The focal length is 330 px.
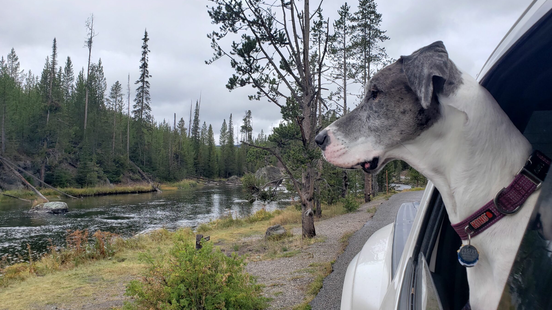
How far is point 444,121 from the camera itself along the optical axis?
4.53ft

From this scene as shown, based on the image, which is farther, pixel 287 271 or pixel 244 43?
pixel 244 43

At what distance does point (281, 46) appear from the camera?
9870 millimetres

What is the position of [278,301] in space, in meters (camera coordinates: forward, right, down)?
(5.58, 0.05, 2.46)

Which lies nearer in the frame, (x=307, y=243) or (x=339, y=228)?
(x=307, y=243)

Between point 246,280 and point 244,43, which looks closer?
point 246,280

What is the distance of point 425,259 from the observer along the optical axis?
4.94 ft

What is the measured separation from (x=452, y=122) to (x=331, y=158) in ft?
2.16

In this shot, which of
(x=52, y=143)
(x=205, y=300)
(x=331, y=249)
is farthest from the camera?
(x=52, y=143)

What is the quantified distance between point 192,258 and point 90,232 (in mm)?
15007

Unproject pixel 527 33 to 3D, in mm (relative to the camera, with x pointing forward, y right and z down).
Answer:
(1015, 760, -366)

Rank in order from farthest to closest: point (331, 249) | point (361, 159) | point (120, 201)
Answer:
point (120, 201)
point (331, 249)
point (361, 159)

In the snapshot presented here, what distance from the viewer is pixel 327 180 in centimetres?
1800

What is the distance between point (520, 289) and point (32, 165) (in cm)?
5304

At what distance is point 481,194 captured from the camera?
1.24 metres

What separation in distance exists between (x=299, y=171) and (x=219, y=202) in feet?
69.2

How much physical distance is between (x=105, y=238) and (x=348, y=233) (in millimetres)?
9101

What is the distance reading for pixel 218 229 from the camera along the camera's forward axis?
17420mm

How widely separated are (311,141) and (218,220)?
37.1 ft

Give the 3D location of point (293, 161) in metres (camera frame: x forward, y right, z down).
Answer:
(9.52, 0.50, 0.19)

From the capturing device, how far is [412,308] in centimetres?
126

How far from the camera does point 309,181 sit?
9.98m

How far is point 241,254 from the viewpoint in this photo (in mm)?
10051
